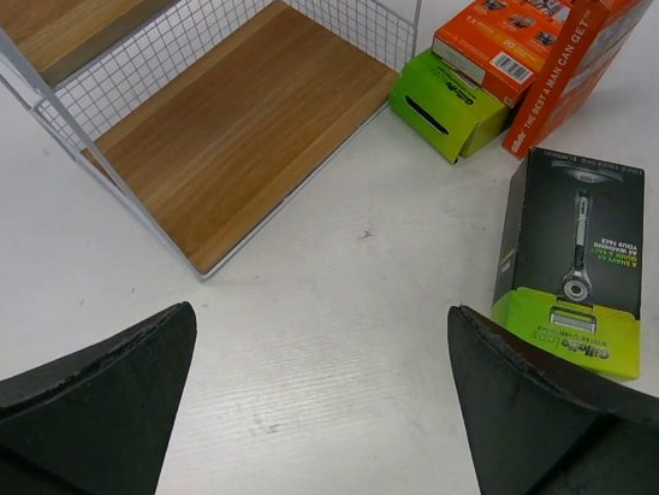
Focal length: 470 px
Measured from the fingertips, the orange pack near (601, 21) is 30.0 cm away.
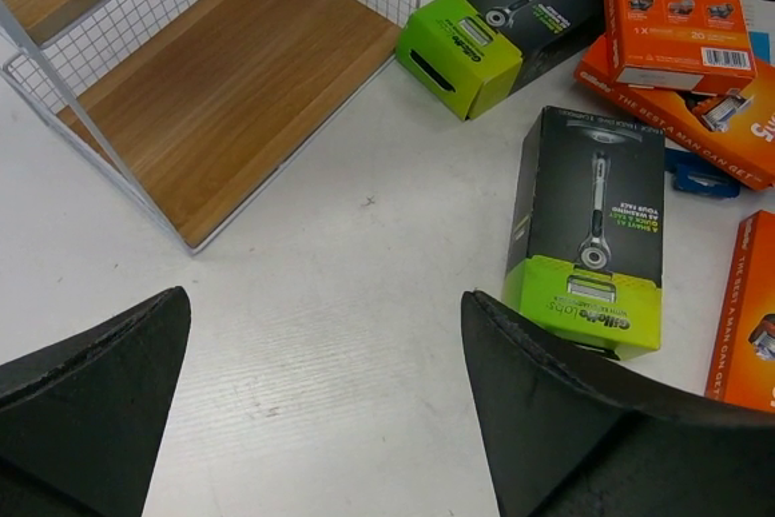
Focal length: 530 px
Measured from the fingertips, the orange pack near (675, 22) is 42.3 cm away.
